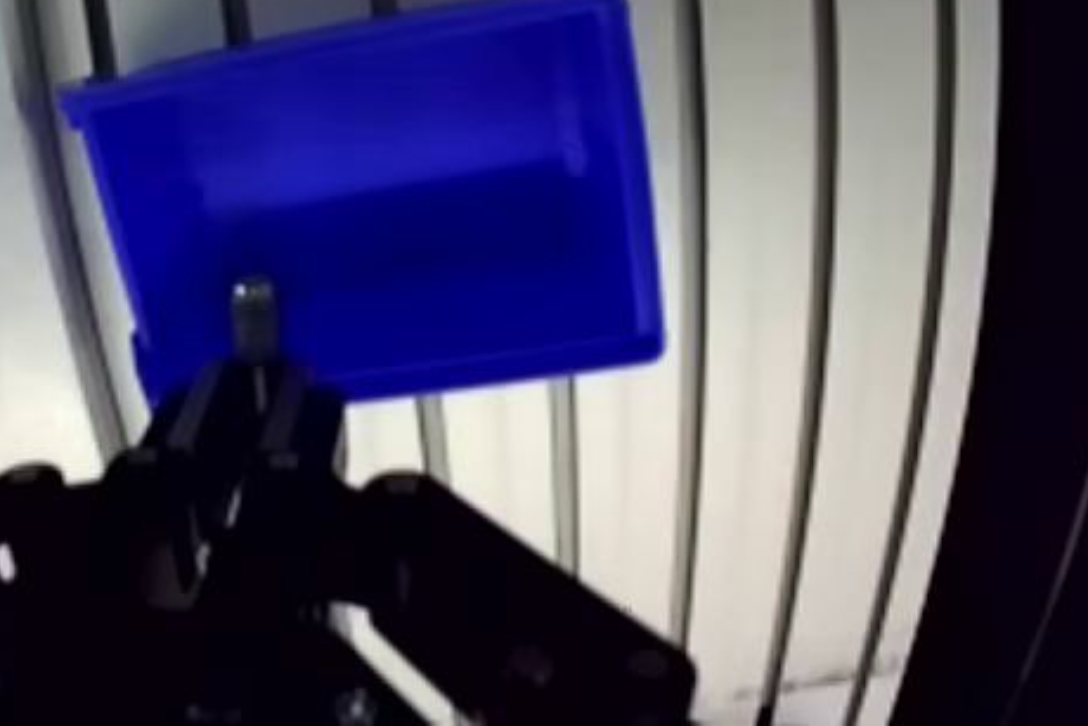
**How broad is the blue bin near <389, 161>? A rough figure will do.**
10 cm

